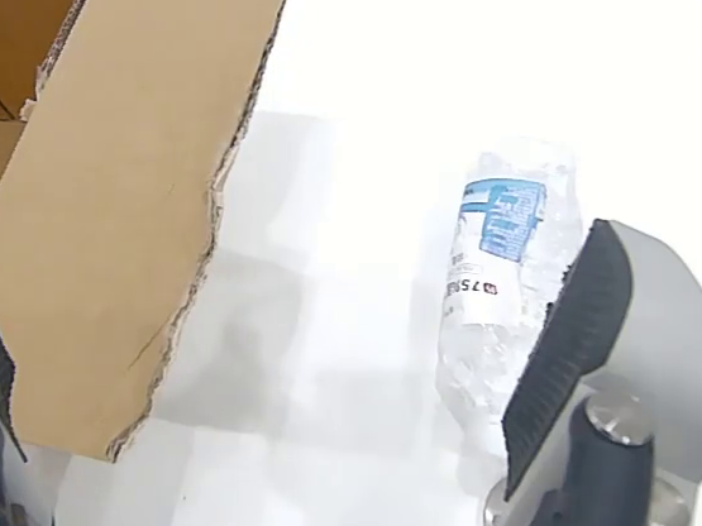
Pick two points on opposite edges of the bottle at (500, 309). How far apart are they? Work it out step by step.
Real span ≈ 17.7 cm
Opposite edges: (470, 439), (540, 140)
Apparent span = √((540 − 470)² + (439 − 140)²) = 307 px
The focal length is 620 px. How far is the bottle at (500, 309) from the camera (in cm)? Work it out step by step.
Distance = focal length × real span ÷ apparent span = 620 × 17.7 ÷ 307 = 35.7 cm
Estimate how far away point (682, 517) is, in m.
0.079
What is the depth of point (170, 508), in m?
0.349
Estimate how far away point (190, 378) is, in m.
0.380
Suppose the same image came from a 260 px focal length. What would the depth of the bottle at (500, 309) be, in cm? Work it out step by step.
Distance = focal length × real span ÷ apparent span = 260 × 17.7 ÷ 307 = 15.0 cm
